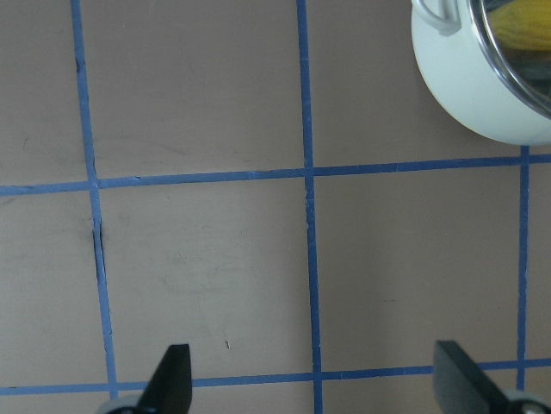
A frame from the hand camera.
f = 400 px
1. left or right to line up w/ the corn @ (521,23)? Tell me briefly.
Relative to the gripper, the corn @ (521,23) is on the right.
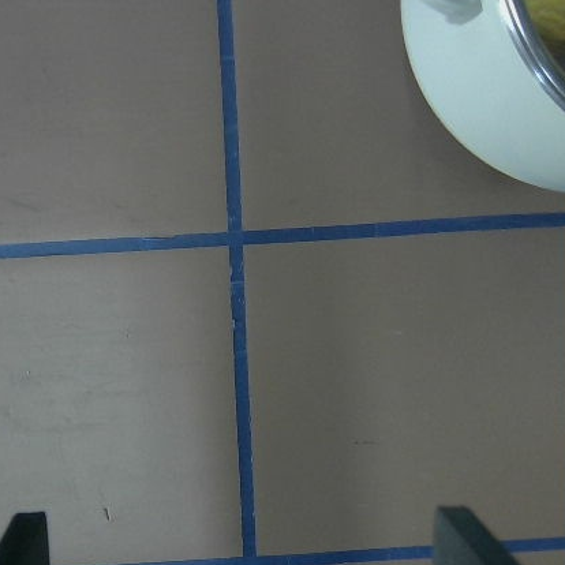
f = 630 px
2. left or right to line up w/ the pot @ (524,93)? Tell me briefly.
Relative to the gripper, the pot @ (524,93) is on the right.
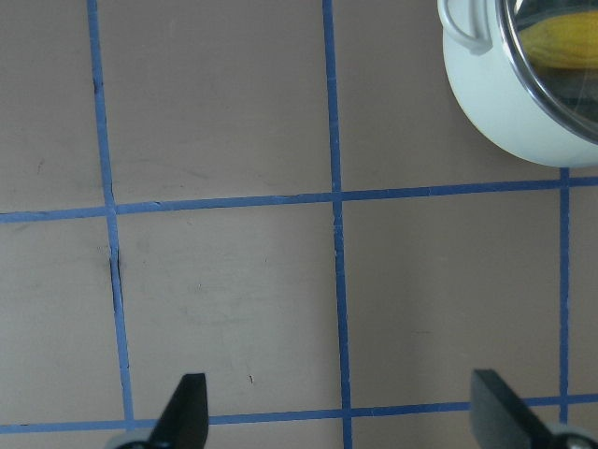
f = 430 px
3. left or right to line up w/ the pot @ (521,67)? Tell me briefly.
Relative to the gripper, the pot @ (521,67) is on the right.
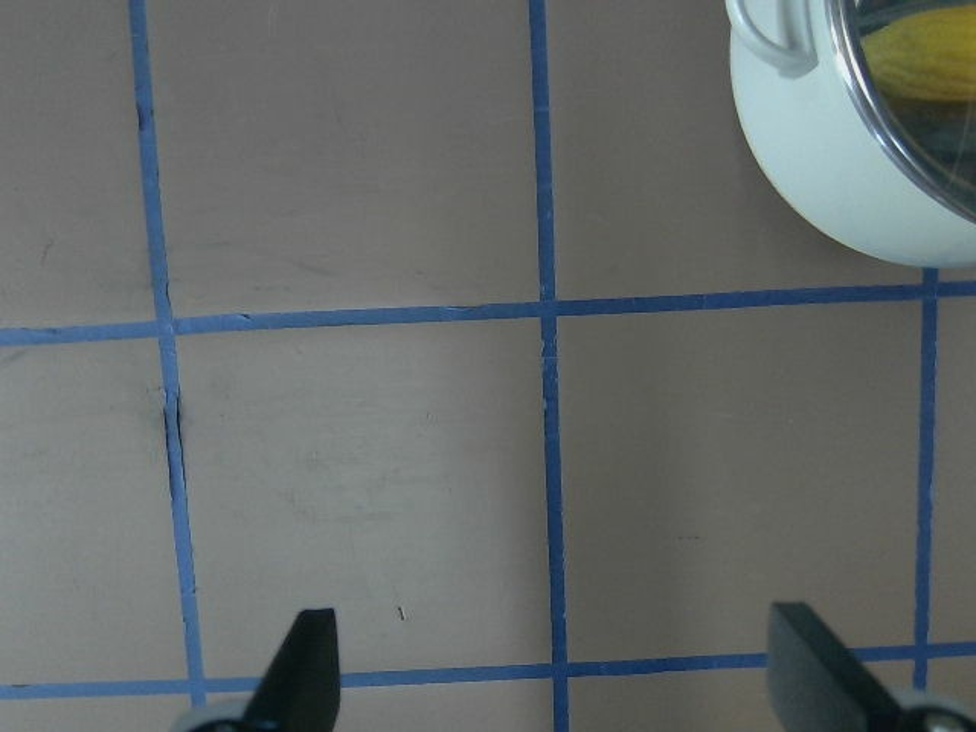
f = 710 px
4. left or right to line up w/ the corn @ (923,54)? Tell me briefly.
Relative to the gripper, the corn @ (923,54) is on the right.
